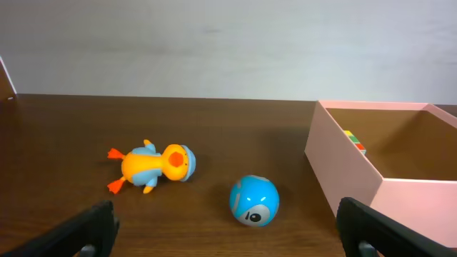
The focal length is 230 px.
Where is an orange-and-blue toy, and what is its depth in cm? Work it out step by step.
Position in the image: (145, 163)
Edge pixels: (122, 167), (195, 165)
Span in pixels = sqrt((195 - 122)**2 + (167 - 165)**2) = 73 px
Real span ~ 10.0 cm
Depth = focal length * real span / span in pixels = 230 * 10.0 / 73 = 31.5 cm
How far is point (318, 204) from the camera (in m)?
0.318
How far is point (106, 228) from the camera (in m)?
0.087
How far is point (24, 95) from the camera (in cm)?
60.5
